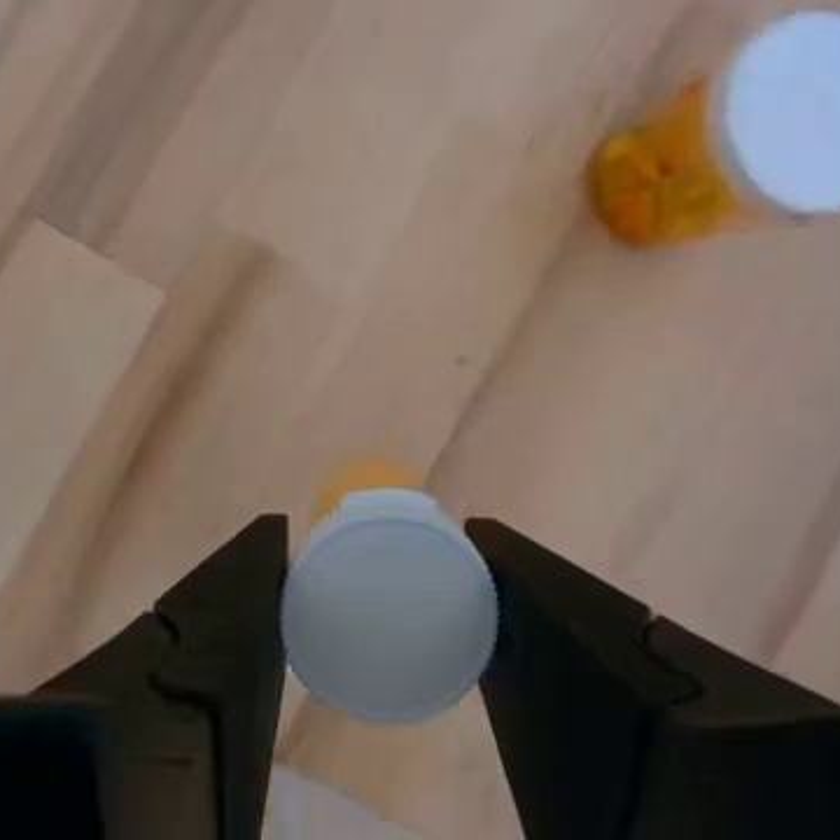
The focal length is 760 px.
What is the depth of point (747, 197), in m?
0.173
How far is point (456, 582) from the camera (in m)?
0.090
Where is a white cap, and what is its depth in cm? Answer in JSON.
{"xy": [390, 593], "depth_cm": 9.0}
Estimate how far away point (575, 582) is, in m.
0.083
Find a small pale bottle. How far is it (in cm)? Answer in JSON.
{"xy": [773, 143], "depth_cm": 16.7}
